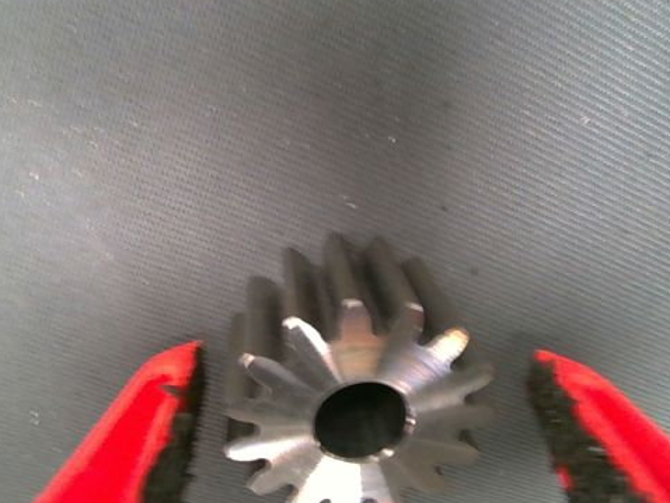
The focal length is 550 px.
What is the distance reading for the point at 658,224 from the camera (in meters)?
0.11

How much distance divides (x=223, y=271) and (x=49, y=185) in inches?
1.26

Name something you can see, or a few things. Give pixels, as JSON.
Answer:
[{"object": "small bright silver smaller gear", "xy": [355, 383]}]

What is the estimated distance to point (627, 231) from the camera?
0.11 meters

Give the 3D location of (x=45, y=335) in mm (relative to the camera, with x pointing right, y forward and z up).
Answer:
(-53, 98, -15)

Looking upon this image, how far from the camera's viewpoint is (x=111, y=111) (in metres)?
0.08

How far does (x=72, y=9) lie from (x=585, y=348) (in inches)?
4.49

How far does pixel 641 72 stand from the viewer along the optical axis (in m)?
0.09

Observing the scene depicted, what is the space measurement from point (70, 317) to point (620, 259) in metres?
0.10

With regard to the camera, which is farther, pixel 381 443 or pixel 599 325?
pixel 599 325

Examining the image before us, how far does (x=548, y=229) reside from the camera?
0.10m

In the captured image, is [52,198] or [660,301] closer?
[52,198]

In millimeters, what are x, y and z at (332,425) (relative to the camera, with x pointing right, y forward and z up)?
(0, 86, -27)

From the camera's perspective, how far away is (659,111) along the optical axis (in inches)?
3.83

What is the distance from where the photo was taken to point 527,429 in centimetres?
12.5

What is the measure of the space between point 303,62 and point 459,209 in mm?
38

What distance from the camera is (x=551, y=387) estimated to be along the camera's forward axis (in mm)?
90
